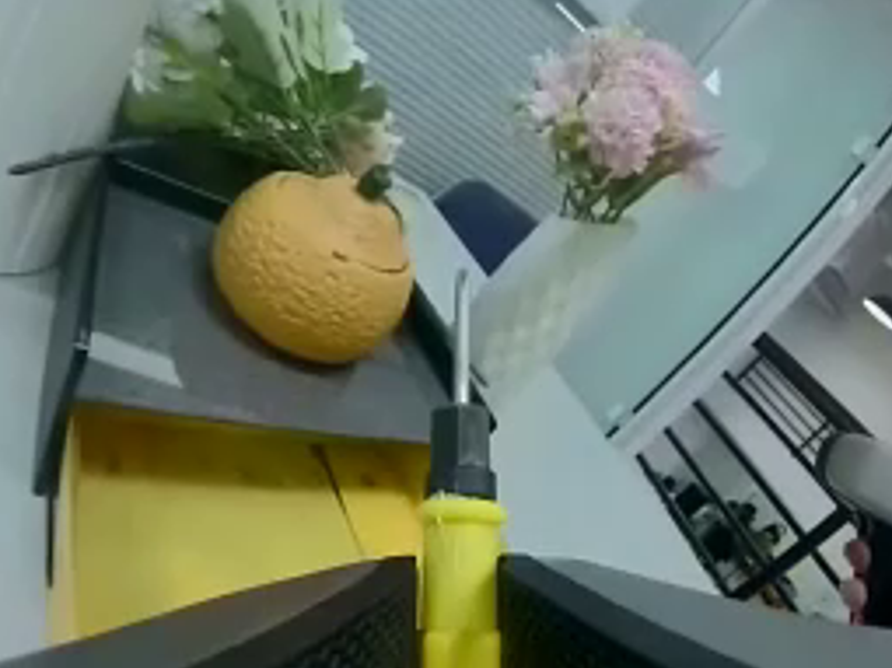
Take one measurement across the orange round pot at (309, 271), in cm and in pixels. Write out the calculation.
Physical size ≈ 8.7 cm
Edges: (311, 173), (311, 365)
Apparent size = 365 - 173 = 192 px
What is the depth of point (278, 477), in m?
0.247
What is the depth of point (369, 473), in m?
0.291
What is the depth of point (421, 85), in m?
1.090
